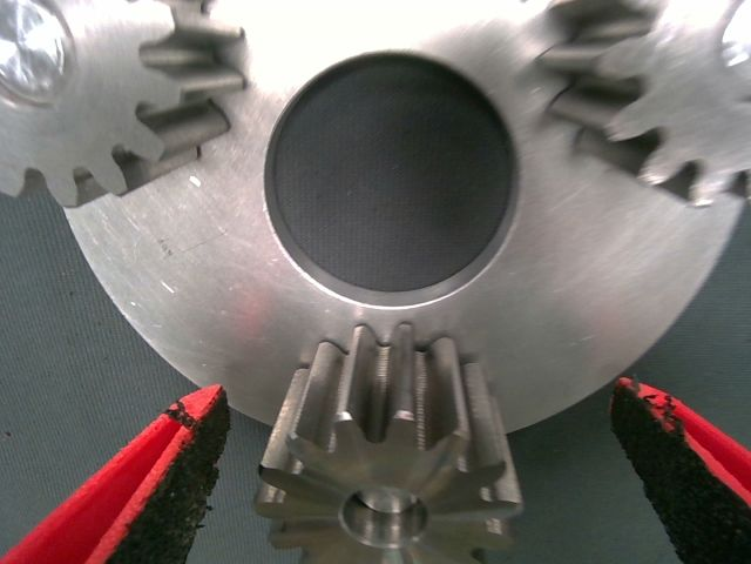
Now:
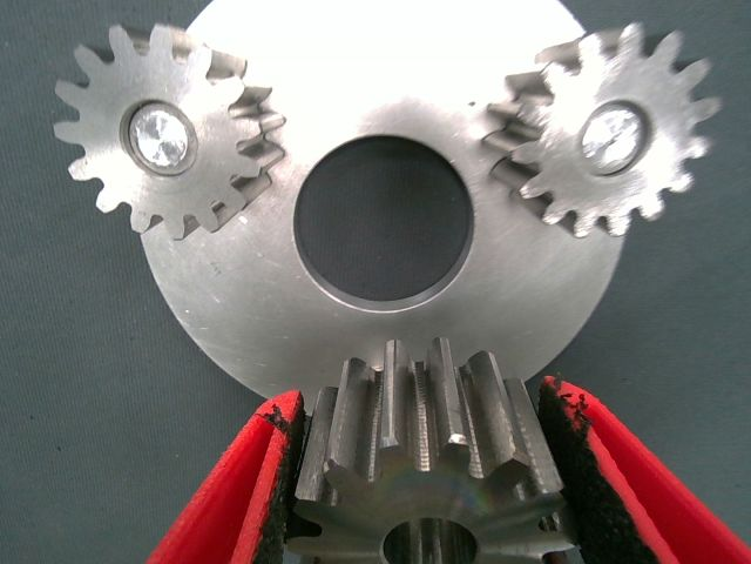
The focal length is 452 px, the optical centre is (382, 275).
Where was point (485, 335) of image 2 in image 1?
[528, 340]
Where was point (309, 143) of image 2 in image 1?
[281, 71]
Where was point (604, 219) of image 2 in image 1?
[744, 176]
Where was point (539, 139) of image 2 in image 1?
[647, 33]
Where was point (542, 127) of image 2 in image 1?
[656, 11]
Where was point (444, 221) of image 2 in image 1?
[476, 183]
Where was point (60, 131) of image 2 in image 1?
out of view
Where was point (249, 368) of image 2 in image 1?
[218, 376]
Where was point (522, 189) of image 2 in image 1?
[610, 125]
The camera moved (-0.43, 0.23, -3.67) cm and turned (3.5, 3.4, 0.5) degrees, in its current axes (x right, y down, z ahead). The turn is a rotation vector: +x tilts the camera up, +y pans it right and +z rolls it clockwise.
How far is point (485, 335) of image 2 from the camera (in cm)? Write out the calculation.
In image 1: (528, 340)
Lens distortion: small
Corrected for the turn = (528, 340) rotated by (-3.5, -3.4, -0.5) degrees = (501, 366)
Shift in y = 366 - 335 = 31 px
Pixels from centre = 366 - 275 = 91 px
Depth = (focal length * move down - pixels from centre * move ahead) / shift = (452 * 0.23 - 91 * (-3.67)) / 31 = (103.96 - (-333.97)) / 31 = 437.93 / 31 = 14.1 cm
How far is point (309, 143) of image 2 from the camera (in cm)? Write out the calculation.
In image 1: (281, 71)
Lens distortion: small
Corrected for the turn = (281, 71) rotated by (-3.5, -3.4, -0.5) degrees = (254, 102)
Shift in x = 254 - 309 = -55 px
Pixels from centre = 254 - 382 = -128 px
Depth = (focal length * move right - pixels from centre * move ahead) / shift = (452 * (-0.43) - (-128) * (-3.67)) / (-55) = (-194.36 - 469.76) / (-55) = -664.12 / (-55) = 12.1 cm
